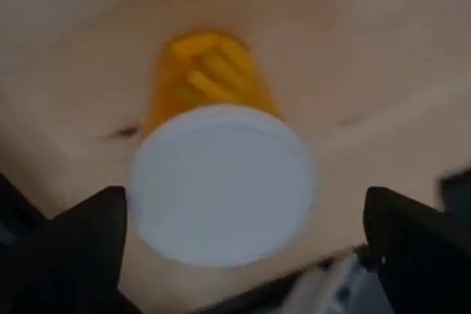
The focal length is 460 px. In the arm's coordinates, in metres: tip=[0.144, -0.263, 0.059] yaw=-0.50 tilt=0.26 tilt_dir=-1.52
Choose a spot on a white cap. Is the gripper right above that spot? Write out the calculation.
White cap: at (224, 173)
Going straight down, the gripper lands at: (250, 205)
Gap right in the picture: about -0.006 m
Gap up in the picture: about 0.009 m
Picture right, in the arm's axes = (cos(yaw), sin(yaw)) = (cos(-0.50), sin(-0.50)) = (0.878, -0.479)
Picture up, in the arm's axes = (-sin(yaw), cos(yaw)) = (0.479, 0.878)
Move = gap right * picture right + gap up * picture up = -0.006 * (0.878, -0.479) + 0.009 * (0.479, 0.878) = (-0.001, 0.011) m
Target = tip + move = (0.144, -0.263) + (-0.001, 0.011) = (0.143, -0.252) m
Length of the move = sqrt((-0.001)^2 + 0.011^2) = 0.011 m
Lined up (within 0.02 m)? 0.011 < 0.02, so yes
